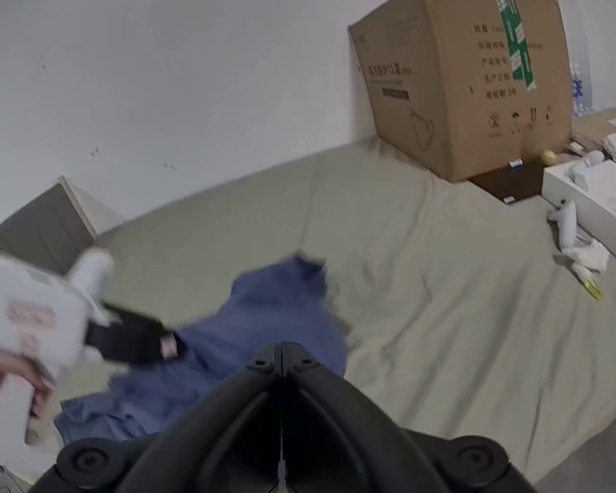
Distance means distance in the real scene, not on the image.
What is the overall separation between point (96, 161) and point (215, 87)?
68.7cm

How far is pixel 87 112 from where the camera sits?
34.72 inches

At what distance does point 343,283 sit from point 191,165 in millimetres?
960

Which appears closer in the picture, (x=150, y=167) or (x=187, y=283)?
(x=187, y=283)

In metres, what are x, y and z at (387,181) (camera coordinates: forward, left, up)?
(0.737, -0.223, 0.176)

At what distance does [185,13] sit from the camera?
75.9cm

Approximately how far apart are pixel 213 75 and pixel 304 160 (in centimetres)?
51.5

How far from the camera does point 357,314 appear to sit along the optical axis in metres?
0.404

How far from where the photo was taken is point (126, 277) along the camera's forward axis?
2.261 feet

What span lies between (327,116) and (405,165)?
464 mm

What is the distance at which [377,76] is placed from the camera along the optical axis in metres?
0.872

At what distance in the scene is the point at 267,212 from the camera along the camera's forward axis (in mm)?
774

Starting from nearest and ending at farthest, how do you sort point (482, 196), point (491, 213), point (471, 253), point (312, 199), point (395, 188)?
point (471, 253) → point (491, 213) → point (482, 196) → point (395, 188) → point (312, 199)

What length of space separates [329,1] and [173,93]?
752mm

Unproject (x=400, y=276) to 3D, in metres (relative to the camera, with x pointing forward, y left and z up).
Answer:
(0.442, -0.152, -0.050)

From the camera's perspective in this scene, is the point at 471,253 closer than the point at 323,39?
Yes

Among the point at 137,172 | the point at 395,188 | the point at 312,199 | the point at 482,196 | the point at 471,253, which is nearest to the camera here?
the point at 471,253

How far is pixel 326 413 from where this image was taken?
69 millimetres

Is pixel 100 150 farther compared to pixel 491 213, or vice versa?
pixel 100 150

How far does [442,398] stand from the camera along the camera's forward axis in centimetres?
26.7

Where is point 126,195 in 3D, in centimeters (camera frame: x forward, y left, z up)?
(112.9, 87.6, 23.9)

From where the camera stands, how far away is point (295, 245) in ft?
1.956

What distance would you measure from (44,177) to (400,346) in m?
1.712
